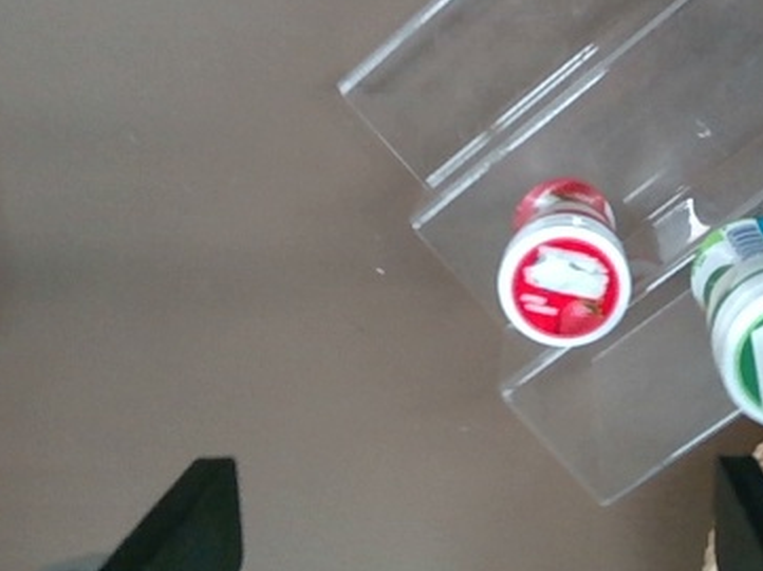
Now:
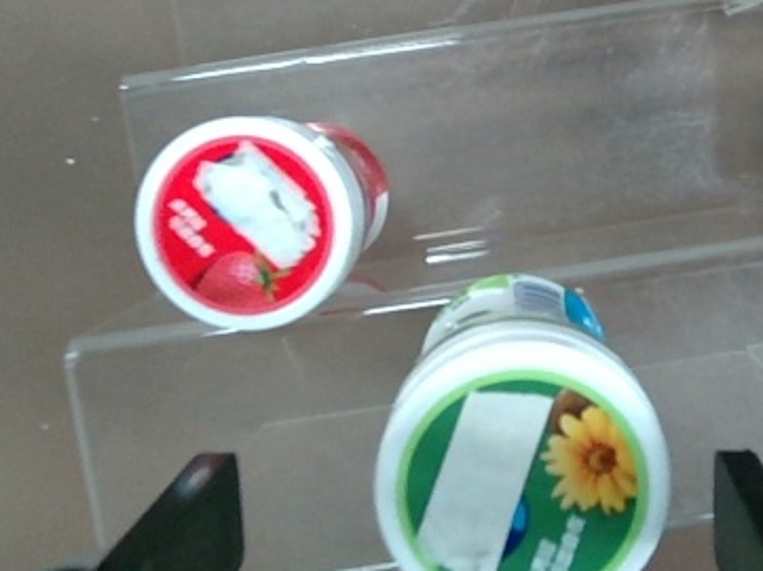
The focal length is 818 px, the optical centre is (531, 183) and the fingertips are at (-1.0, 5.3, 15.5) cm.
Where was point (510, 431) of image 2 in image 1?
out of view
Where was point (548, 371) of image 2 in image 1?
out of view
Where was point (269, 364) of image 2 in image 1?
[612, 345]
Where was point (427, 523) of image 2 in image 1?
out of view
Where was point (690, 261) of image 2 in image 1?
out of view
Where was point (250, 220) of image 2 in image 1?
[567, 284]
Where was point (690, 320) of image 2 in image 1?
out of view
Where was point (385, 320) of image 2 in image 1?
[662, 287]
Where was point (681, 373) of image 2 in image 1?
out of view
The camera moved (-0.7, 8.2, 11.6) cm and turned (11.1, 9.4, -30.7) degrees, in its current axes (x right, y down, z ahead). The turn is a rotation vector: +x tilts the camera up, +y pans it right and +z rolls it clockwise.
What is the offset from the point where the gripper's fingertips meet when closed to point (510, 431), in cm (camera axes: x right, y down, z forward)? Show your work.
In image 1: out of view, so can't triangulate
Estimated depth ≈ 14.6 cm
Right of the camera = (x - centre x) * depth / focal length = (510 - 531) * 14.6 / 818 = -0.4 cm
Down from the camera = (y - centre y) * depth / focal length = (431 - 183) * 14.6 / 818 = 4.4 cm
From the fingertips = (right, down, depth) - fingertips = (-0.4, 4.4, 14.6) - (-1.0, 5.3, 15.5) = (0.6, -0.9, -0.9) cm
Between the fingers? yes
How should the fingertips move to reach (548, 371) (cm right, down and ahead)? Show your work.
In image 1: out of view, so can't triangulate
Estimated depth ≈ 14.7 cm
Right of the camera = (x - centre x) * depth / focal length = (548 - 531) * 14.7 / 818 = 0.3 cm
Down from the camera = (y - centre y) * depth / focal length = (371 - 183) * 14.7 / 818 = 3.4 cm
From the fingertips = (right, down, depth) - fingertips = (0.3, 3.4, 14.7) - (-1.0, 5.3, 15.5) = (1.3, -1.9, -0.8) cm
Between the fingers? no
